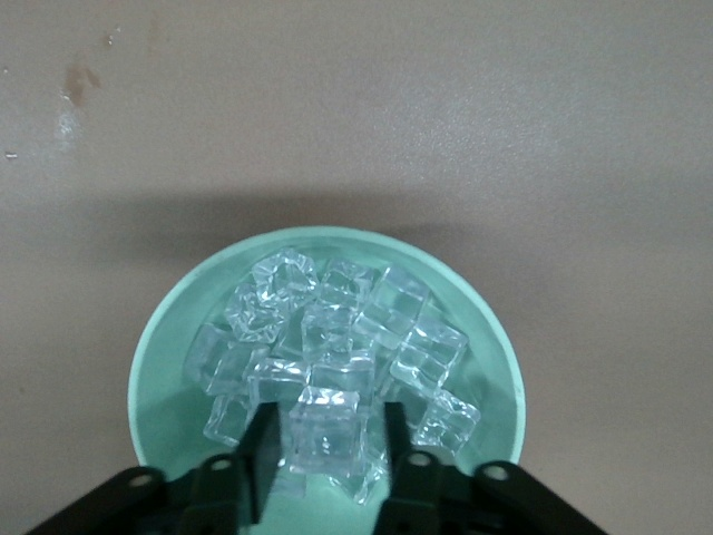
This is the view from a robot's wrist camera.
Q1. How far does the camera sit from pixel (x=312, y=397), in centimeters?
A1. 16.9 cm.

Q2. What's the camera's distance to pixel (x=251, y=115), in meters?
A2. 0.174 m.

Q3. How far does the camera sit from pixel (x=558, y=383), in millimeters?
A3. 195 mm.

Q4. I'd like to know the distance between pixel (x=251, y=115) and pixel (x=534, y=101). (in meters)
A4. 0.113 m.

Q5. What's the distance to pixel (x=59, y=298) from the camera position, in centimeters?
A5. 19.2 cm.

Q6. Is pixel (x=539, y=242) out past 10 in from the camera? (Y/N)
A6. N.

